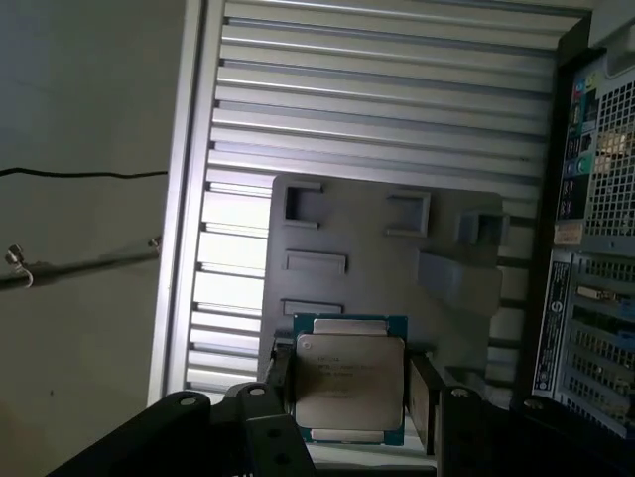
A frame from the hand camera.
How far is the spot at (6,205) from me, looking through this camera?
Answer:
1.244m
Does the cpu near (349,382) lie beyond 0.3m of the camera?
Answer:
no
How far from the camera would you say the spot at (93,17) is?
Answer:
1.229m
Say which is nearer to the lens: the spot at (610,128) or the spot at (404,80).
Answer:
the spot at (610,128)
